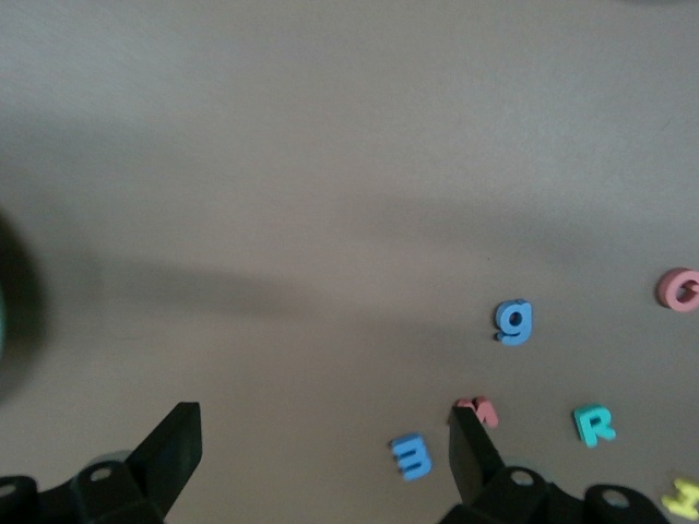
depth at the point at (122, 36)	9.6 inches.
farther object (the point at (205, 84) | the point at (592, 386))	The point at (592, 386).
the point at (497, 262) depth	11.9 inches.
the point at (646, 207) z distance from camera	11.8 inches.
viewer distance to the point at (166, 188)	10.6 inches.
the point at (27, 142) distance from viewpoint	10.1 inches.
